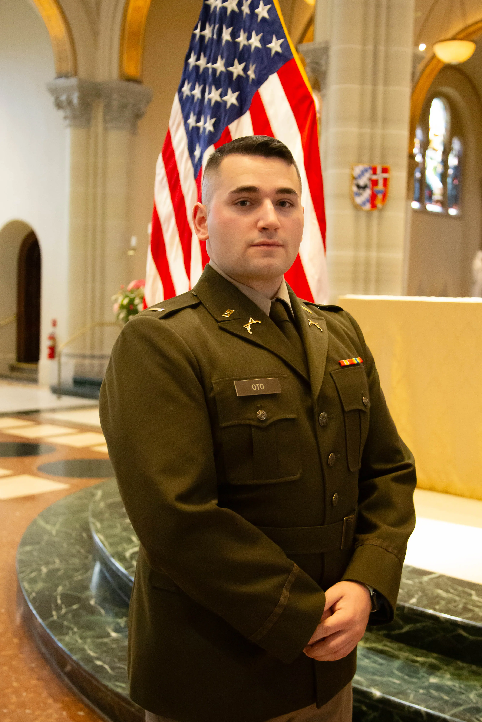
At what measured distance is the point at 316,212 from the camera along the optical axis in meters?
3.12

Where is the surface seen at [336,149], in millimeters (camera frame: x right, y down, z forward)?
(981, -2173, 7528)

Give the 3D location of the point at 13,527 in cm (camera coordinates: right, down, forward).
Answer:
(-146, 107, 475)

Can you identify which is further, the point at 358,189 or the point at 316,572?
the point at 358,189

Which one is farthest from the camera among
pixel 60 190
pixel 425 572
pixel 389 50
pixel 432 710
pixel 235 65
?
pixel 60 190

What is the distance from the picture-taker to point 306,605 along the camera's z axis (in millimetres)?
1238

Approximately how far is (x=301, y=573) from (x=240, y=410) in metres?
0.30

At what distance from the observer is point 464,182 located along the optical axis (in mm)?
21307

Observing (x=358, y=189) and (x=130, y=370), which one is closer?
(x=130, y=370)

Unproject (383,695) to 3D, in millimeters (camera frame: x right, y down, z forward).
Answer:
(437, 1029, 2250)

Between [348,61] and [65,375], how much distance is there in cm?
762

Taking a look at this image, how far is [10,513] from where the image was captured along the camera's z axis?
199 inches

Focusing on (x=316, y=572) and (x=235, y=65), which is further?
(x=235, y=65)

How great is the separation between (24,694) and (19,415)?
708 cm

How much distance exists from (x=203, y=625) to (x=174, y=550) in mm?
207

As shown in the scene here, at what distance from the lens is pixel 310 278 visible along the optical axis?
318cm

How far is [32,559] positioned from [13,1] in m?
13.1

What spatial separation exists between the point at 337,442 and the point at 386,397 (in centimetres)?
251

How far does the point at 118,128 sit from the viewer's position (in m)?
12.6

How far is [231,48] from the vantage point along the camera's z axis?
11.2ft

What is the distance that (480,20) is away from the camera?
17.3 m

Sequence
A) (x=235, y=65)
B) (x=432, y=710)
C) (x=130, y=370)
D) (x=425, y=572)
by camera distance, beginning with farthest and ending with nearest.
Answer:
(x=235, y=65)
(x=425, y=572)
(x=432, y=710)
(x=130, y=370)

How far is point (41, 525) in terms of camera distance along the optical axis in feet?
14.7
